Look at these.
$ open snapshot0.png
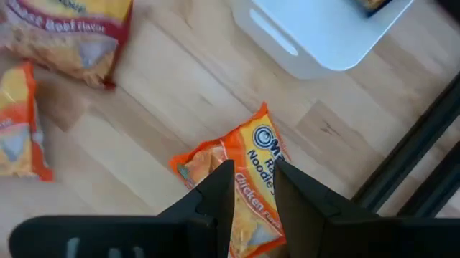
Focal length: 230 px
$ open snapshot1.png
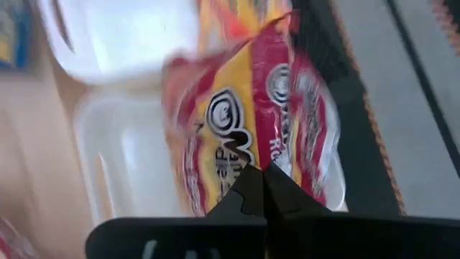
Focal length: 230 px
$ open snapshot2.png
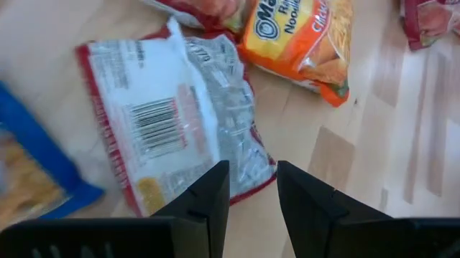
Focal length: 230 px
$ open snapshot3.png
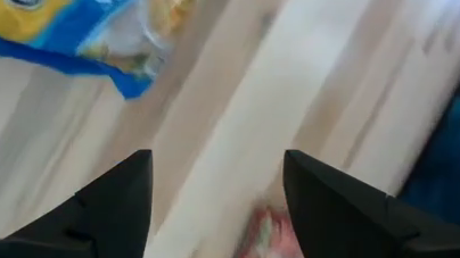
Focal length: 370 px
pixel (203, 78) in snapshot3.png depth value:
249 millimeters
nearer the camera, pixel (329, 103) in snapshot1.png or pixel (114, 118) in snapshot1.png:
pixel (329, 103) in snapshot1.png
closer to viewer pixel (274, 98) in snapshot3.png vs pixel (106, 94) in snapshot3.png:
pixel (106, 94) in snapshot3.png
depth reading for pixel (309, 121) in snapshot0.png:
253 millimeters
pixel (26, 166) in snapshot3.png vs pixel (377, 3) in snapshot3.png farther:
pixel (377, 3) in snapshot3.png
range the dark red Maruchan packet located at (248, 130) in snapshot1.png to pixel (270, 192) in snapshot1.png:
34 millimeters
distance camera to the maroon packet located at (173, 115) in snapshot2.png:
137 millimeters
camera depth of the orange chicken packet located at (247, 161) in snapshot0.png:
217 millimeters
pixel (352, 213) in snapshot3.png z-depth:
75 millimeters
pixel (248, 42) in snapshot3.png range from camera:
261 millimeters
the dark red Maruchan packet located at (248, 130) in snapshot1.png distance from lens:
101 millimeters
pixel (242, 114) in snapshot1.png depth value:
102 millimeters
